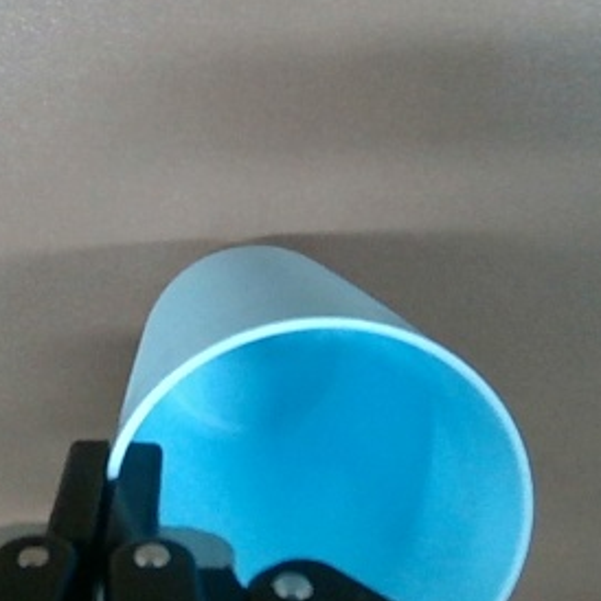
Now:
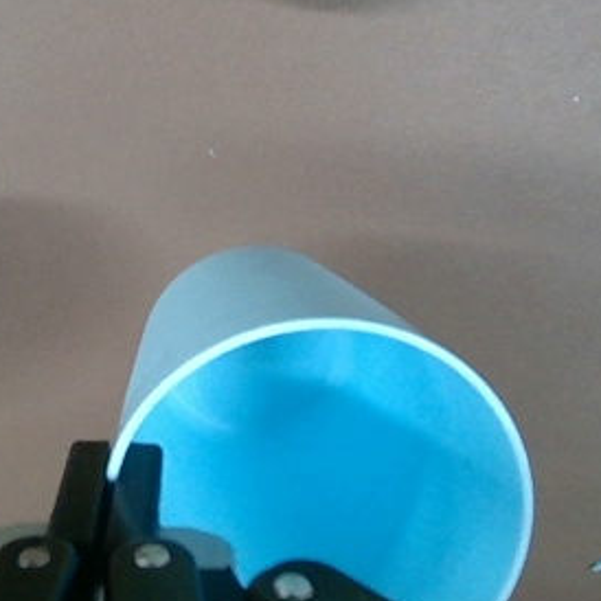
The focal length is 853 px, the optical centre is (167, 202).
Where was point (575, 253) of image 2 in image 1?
out of view
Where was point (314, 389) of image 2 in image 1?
moved
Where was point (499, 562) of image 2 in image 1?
moved
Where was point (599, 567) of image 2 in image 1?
out of view
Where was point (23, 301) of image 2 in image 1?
out of view
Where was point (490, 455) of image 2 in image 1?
moved
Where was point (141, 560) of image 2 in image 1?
on the gripper
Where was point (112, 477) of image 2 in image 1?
on the gripper
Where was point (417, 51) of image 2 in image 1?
out of view
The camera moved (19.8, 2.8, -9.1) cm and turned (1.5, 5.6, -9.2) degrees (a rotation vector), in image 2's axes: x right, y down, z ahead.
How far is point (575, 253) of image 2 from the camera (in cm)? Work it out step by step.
In image 1: out of view, so can't triangulate
Estimated depth: about 33.9 cm
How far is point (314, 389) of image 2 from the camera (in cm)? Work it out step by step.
In image 1: it moved, so can't triangulate
Estimated depth: about 23.0 cm
